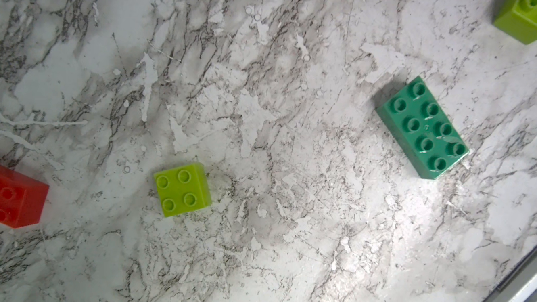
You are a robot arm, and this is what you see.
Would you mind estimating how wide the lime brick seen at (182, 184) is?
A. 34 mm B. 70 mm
A. 34 mm

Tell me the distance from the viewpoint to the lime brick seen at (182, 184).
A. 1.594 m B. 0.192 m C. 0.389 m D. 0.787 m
B. 0.192 m

